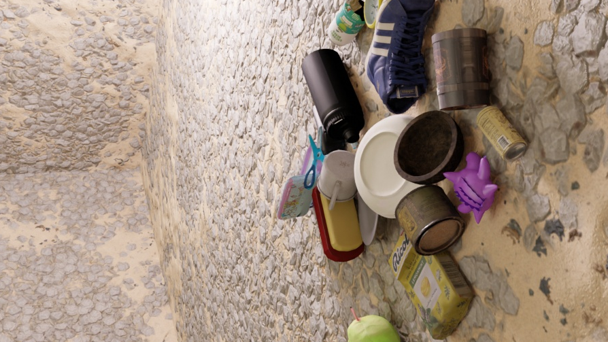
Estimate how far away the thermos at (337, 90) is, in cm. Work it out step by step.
Opposite edges: (316, 50), (352, 143)
Real size across the view ~ 20.2 cm
Size in the image = sqrt((352 - 316)**2 + (143 - 50)**2) = 100 px
Focal length ~ 620 px
Depth = focal length * real size / size in the image = 620 * 20.2 / 100 = 125.2 cm
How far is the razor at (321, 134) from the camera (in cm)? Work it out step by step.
Opposite edges: (313, 108), (346, 148)
Real size across the view ~ 11.3 cm
Size in the image = sqrt((346 - 313)**2 + (148 - 108)**2) = 52 px
Depth = focal length * real size / size in the image = 620 * 11.3 / 52 = 134.7 cm
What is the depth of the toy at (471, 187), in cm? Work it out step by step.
Opposite edges: (473, 151), (477, 223)
Real size across the view ~ 10.5 cm
Size in the image = sqrt((477 - 473)**2 + (223 - 151)**2) = 72 px
Depth = focal length * real size / size in the image = 620 * 10.5 / 72 = 90.4 cm
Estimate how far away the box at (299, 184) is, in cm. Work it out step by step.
Opposite edges: (310, 135), (287, 219)
Real size across the view ~ 19.6 cm
Size in the image = sqrt((310 - 287)**2 + (219 - 135)**2) = 87 px
Depth = focal length * real size / size in the image = 620 * 19.6 / 87 = 139.7 cm
